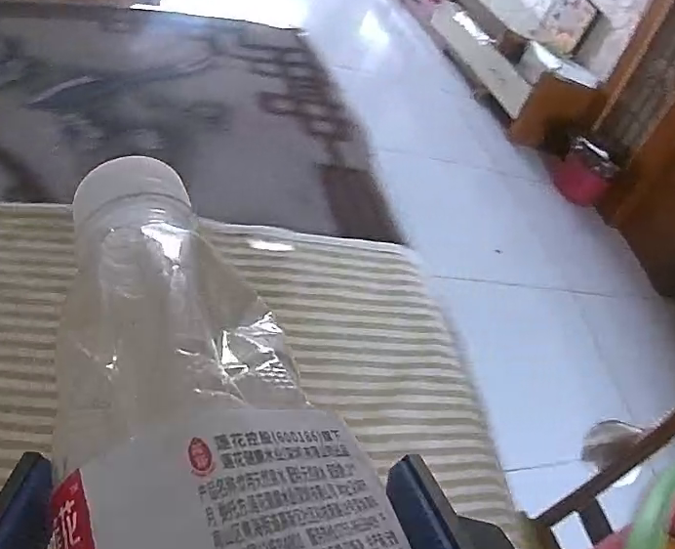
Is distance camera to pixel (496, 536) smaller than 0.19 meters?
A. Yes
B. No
A
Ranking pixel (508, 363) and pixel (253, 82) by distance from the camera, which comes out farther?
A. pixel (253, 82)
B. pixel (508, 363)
B
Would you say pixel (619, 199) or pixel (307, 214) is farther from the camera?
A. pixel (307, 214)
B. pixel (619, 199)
B
